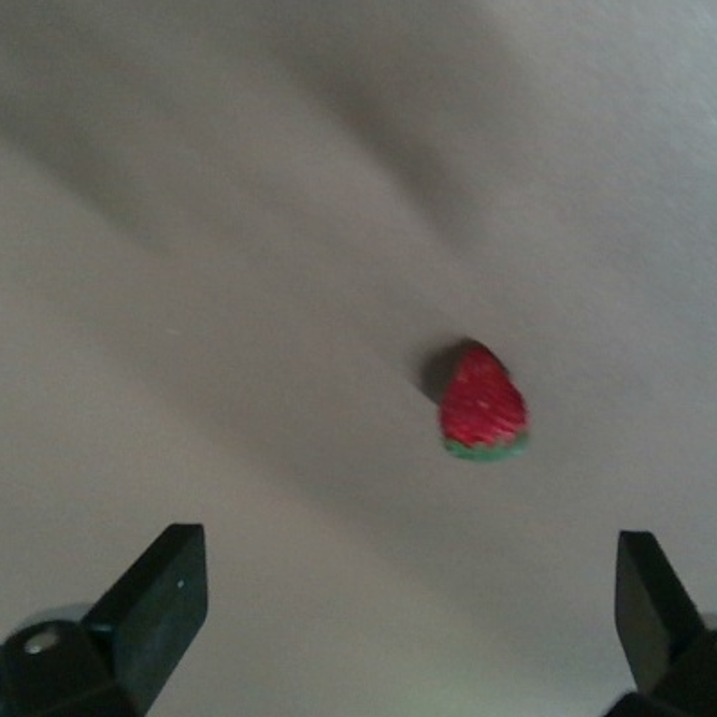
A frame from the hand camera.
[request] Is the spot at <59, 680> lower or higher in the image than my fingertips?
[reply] The spot at <59, 680> is lower in the image.
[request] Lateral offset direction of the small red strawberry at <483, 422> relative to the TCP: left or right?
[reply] Hmm, right.
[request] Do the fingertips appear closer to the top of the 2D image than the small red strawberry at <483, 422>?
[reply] No.
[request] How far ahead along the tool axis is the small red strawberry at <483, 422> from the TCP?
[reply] It's 6.6cm.
